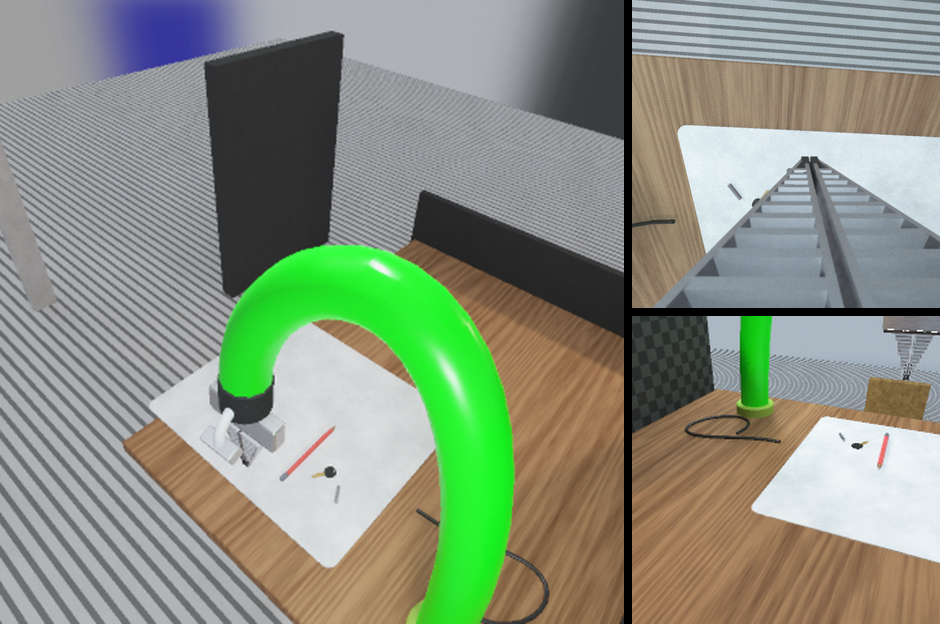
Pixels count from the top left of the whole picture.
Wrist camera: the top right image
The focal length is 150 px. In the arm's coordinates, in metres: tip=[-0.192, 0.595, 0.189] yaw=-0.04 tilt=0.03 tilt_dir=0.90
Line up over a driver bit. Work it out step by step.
Driver bit: at (734, 191)
Where the gripper would land: (801, 128)
Offset right in the picture ≈ -0.100 m
Offset up in the picture ≈ -0.095 m
Picture right, in the arm's axes = (cos(yaw), sin(yaw)) = (cos(-0.04), sin(-0.04)) = (0.999, -0.040)
Picture up, in the arm's axes = (-sin(yaw), cos(yaw)) = (0.040, 0.999)
Move = offset right × picture right + offset up × picture up = -0.100 × (0.999, -0.040) + (-0.095) × (0.040, 0.999) = (-0.104, -0.091) m
Goal = tip + move = (-0.192, 0.595) + (-0.104, -0.091) = (-0.296, 0.504) m
Distance to move = √((-0.104)² + (-0.091)²) = 0.138 m
Lined up before the move (within 0.02 m)? 0.138 ≥ 0.02, so no
